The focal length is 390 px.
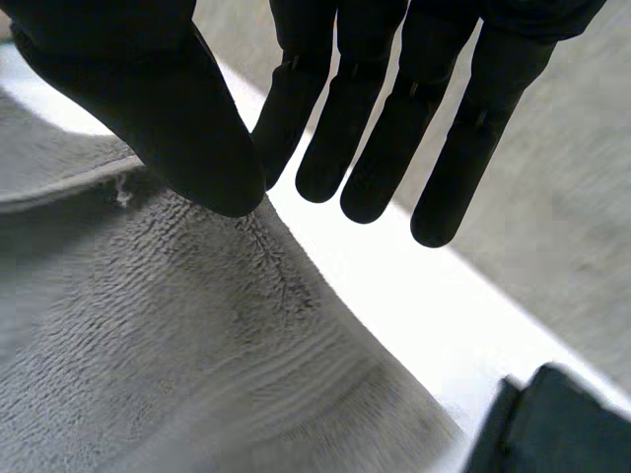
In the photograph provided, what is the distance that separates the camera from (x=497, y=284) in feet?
2.029

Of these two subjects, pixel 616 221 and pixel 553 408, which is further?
pixel 616 221

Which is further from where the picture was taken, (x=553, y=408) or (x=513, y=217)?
(x=513, y=217)

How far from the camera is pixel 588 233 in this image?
535mm

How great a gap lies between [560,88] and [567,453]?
45.2 centimetres

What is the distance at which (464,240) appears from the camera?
2.086 ft

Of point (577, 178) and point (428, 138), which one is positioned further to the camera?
point (428, 138)

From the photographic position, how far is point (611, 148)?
1.645 feet

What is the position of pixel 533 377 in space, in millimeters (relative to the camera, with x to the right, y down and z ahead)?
(213, 139, 370)

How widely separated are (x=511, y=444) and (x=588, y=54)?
487mm

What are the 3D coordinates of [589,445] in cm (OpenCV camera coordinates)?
(22.3, 17.1, 31.0)

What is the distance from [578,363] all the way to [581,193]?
0.812ft

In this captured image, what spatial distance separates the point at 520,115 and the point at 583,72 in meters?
0.086

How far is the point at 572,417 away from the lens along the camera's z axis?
0.323 meters

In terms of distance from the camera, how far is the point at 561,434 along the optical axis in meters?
0.306

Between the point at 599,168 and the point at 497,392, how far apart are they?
0.337 meters

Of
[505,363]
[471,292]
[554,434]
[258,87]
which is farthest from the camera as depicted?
[258,87]

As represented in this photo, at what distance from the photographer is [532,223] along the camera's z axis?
57.3 centimetres

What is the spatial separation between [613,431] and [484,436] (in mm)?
107

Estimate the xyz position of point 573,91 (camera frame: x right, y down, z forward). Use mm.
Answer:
(348, -190, 512)

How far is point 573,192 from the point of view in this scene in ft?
1.758

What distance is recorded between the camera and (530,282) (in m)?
0.591

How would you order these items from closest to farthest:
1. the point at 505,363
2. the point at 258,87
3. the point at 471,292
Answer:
the point at 505,363 → the point at 471,292 → the point at 258,87
